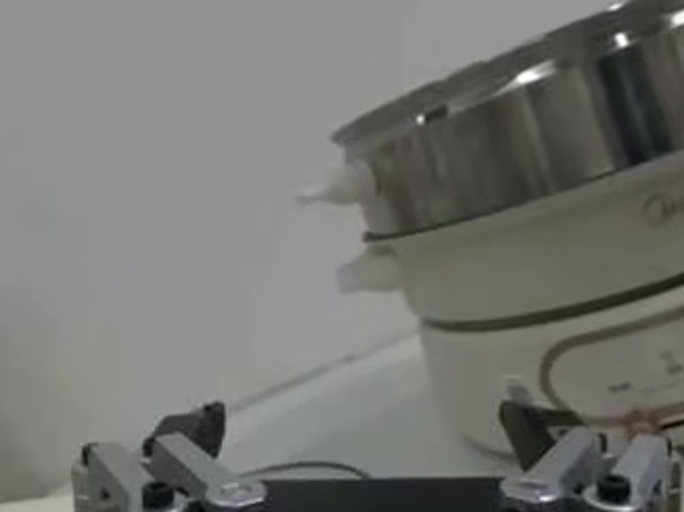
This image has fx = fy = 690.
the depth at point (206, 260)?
About 29.4 inches
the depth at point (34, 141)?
About 28.0 inches
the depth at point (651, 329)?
About 12.8 inches
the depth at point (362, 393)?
About 25.8 inches
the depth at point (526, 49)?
About 12.8 inches
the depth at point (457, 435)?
About 19.1 inches
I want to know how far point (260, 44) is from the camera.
About 28.5 inches
